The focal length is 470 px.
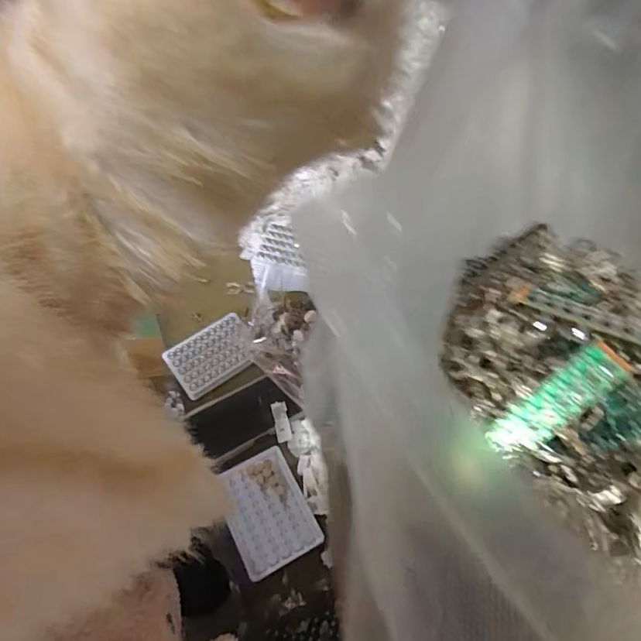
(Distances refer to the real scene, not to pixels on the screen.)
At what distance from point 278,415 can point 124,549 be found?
442mm

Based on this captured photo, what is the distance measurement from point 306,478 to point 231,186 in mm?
473

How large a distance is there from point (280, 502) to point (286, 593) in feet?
0.33

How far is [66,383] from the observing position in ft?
0.67

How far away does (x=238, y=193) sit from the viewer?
21.0cm

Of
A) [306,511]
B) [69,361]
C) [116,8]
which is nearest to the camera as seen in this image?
[116,8]

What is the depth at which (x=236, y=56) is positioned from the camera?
0.498 ft

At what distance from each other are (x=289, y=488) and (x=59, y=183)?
18.65 inches

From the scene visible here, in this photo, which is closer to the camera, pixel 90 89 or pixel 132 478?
pixel 90 89

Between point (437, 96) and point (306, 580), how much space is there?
0.54 m

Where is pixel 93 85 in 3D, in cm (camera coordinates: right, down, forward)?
(-8.7, -9.0, 18.0)

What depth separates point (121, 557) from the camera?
0.699ft

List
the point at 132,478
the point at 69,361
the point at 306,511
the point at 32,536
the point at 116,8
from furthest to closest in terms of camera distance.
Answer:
the point at 306,511 > the point at 132,478 > the point at 69,361 > the point at 32,536 > the point at 116,8

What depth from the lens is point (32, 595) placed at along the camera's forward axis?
17.4cm

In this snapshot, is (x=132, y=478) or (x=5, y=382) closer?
(x=5, y=382)

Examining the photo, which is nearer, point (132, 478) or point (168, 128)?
point (168, 128)

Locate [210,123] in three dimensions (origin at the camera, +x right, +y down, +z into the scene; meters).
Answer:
(-0.041, -0.074, 0.177)

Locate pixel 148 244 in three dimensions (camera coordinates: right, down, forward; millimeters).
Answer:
(-89, -39, 243)

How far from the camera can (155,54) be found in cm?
15.9

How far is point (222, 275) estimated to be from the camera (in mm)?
769

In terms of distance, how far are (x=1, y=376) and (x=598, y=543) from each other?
27.1 centimetres

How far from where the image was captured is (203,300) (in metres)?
0.76

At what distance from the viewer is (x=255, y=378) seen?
70.7 cm
